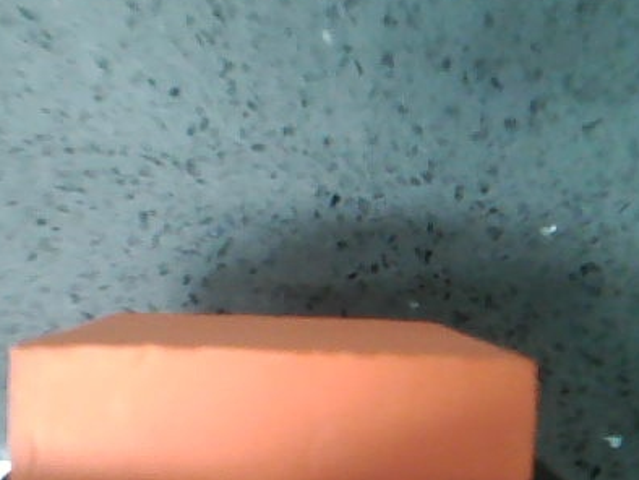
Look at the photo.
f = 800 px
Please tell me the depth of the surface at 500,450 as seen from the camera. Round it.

9 cm

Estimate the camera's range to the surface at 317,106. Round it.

17 cm

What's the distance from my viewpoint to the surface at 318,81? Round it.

17 cm

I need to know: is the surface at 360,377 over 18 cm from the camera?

no

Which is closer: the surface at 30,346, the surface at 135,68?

the surface at 30,346

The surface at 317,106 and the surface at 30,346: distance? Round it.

10 cm

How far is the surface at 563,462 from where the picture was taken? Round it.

16 cm

